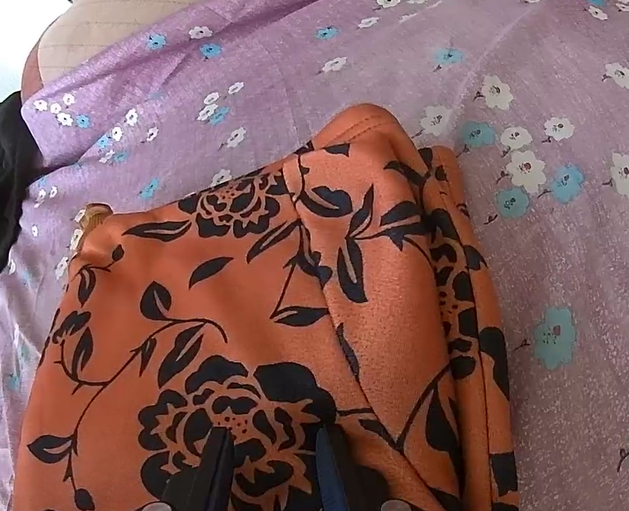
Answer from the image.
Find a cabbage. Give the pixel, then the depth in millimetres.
can't see any cabbage
Where in the image can you see the garment?
(264, 330)
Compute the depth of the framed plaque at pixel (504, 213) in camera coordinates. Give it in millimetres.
not in the image
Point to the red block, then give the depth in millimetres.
can't see any red block
How far off is point (371, 483) from whoever took this picture? Give it in millimetres.
84 mm
